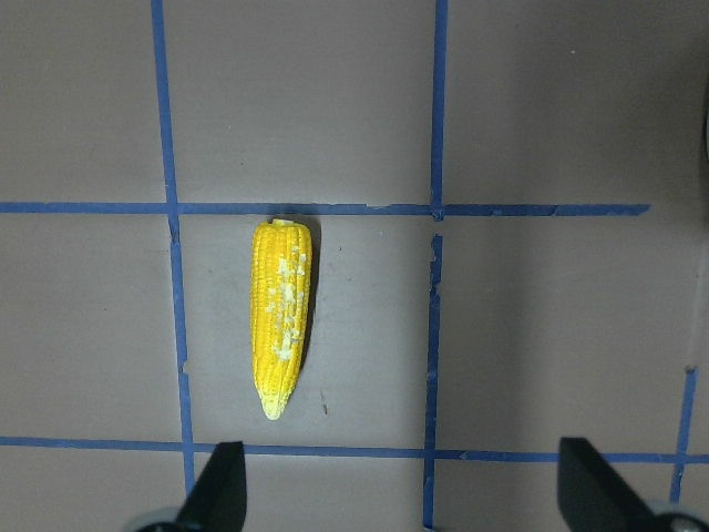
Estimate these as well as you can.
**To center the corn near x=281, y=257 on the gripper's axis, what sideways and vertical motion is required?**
Move the gripper 7.6 cm to the left and 3.7 cm up.

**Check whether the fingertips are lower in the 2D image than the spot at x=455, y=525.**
No.

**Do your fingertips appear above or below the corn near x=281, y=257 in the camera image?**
In the camera image, the fingertips are below the corn near x=281, y=257.

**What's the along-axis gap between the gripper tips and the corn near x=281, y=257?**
Around 27.3 cm to go.

